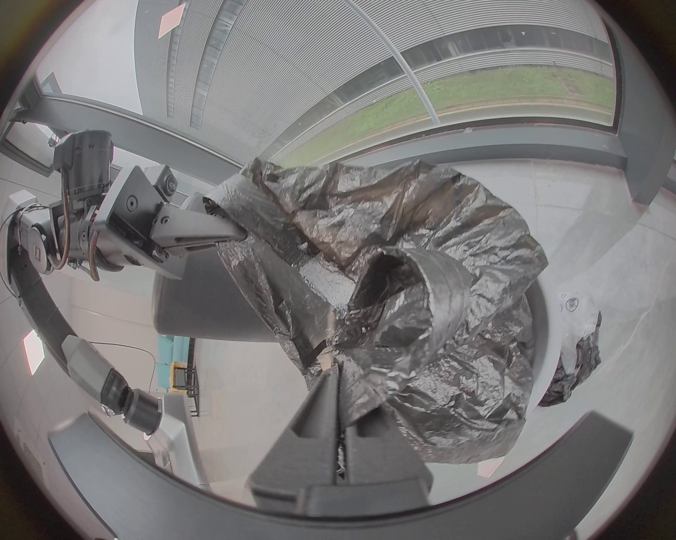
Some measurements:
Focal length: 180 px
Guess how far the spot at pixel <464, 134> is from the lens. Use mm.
328 mm
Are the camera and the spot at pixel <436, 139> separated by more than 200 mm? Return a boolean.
true
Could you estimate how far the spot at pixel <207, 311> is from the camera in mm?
293 mm
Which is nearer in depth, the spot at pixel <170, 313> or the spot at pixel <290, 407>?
the spot at pixel <170, 313>
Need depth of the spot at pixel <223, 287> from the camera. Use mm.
303 mm
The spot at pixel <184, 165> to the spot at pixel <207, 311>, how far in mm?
895 mm
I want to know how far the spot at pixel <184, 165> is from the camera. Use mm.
672 mm
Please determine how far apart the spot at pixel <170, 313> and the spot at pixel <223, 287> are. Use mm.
106 mm
